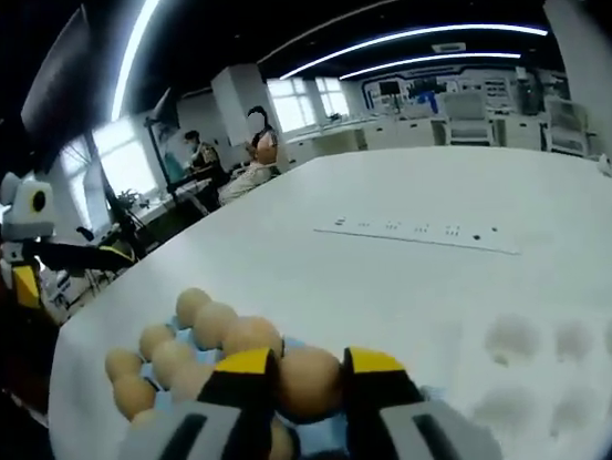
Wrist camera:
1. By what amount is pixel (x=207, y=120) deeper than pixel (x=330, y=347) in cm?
406.2
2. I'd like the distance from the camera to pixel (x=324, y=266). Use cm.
27.2
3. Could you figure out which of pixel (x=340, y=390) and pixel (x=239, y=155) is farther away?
pixel (x=239, y=155)
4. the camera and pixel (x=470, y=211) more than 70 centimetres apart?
no
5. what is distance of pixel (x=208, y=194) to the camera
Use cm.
220.7
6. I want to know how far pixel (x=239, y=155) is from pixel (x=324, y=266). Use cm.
482.0
